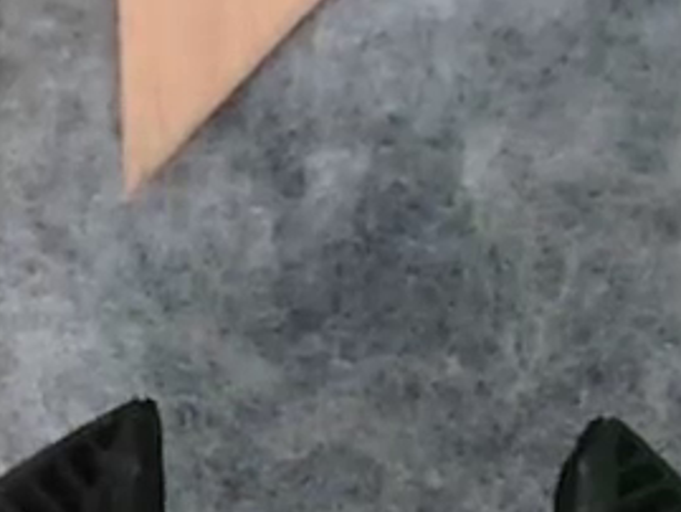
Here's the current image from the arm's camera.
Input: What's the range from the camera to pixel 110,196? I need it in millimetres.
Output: Its depth is about 130 millimetres.
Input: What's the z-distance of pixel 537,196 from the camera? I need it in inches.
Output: It's about 5.3 inches away.
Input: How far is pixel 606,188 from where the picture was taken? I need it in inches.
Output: Roughly 5.3 inches.
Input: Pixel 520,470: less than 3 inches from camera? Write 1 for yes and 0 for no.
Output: 0
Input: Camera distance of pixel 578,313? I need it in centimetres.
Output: Depth: 13.7 centimetres.
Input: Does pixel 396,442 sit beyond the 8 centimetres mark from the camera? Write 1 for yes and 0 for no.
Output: 1
